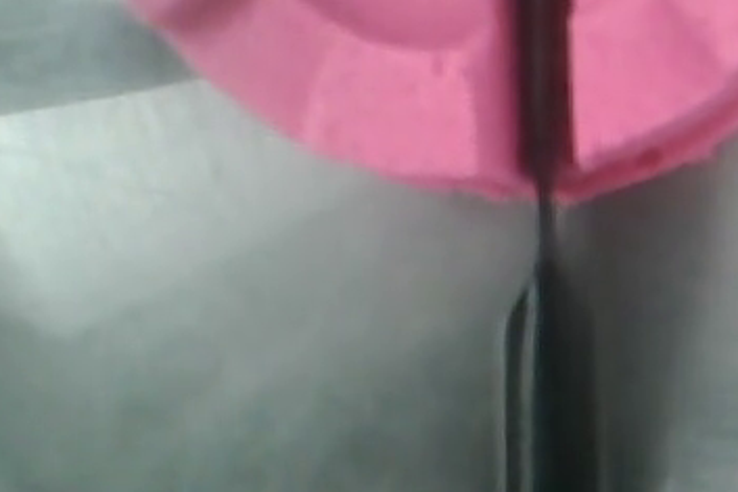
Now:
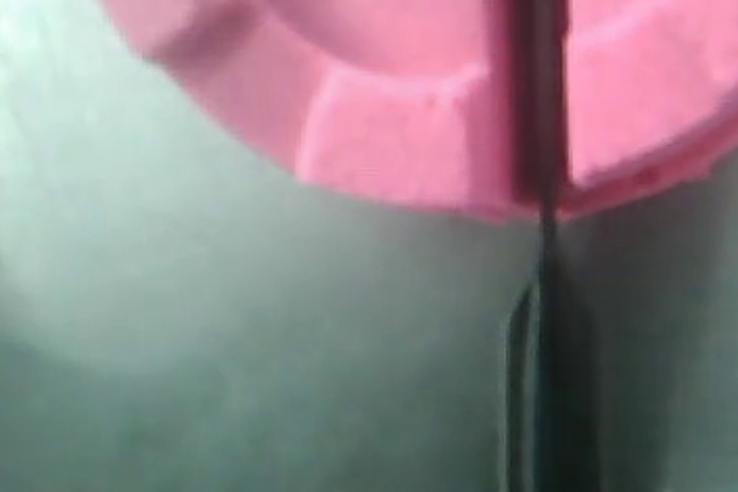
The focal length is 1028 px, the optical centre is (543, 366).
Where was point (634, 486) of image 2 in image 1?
[632, 469]
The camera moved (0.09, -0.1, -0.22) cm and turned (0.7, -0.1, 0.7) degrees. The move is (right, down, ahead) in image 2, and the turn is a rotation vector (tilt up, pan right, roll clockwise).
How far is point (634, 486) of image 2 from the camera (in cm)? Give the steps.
In image 1: (632, 469)
Lens distortion: small
With the camera's turn undone = (632, 469) rotated by (-0.7, 0.1, -0.7) degrees = (635, 481)
Disparity in y = 481 - 486 = -5 px, too small to triangulate
Depth ≈ 12.3 cm
